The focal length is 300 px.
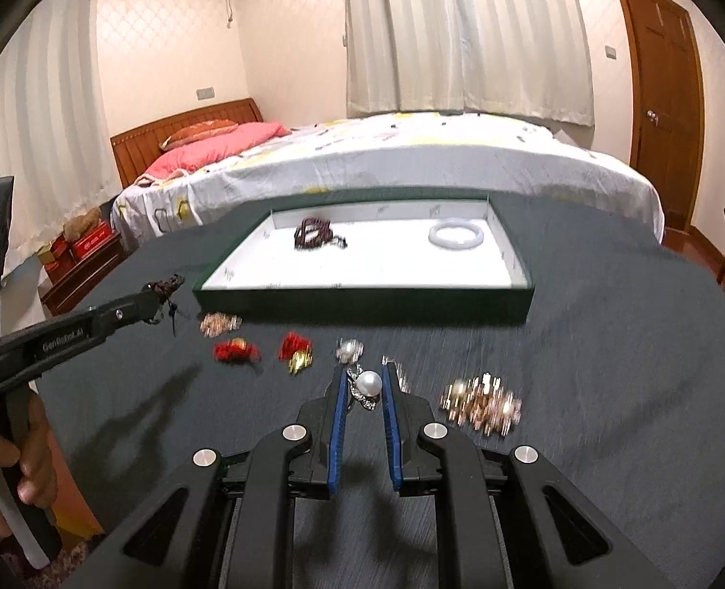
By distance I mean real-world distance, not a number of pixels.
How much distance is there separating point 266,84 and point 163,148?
108.8cm

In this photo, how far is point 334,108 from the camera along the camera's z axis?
1.85m

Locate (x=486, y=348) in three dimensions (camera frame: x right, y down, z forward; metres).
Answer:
(0.094, 0.040, 0.207)

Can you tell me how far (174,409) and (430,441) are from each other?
0.22 m

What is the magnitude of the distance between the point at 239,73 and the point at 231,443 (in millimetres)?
2641

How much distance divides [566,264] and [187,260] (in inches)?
21.46

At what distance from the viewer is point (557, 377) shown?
172 mm

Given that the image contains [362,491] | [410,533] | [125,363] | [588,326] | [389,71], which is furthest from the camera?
[389,71]

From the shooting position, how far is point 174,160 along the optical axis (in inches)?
43.88

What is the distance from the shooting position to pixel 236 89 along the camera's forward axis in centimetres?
178.8

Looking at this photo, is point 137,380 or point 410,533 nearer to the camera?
point 410,533

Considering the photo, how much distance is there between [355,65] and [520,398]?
7.035 ft

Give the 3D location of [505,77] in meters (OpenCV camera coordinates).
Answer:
(0.866, -1.334, 1.278)

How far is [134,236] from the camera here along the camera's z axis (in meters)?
1.04

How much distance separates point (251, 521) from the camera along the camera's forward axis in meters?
0.04

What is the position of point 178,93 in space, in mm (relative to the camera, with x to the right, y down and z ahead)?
(-1224, -1349, 1331)

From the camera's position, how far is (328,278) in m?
0.31

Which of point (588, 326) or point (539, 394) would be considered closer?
point (539, 394)

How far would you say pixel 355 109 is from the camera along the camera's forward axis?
1.77 metres

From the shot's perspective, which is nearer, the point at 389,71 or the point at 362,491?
the point at 362,491

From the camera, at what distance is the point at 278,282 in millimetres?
323

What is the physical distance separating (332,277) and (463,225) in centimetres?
18.5

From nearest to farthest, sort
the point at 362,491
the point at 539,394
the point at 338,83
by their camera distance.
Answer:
1. the point at 362,491
2. the point at 539,394
3. the point at 338,83
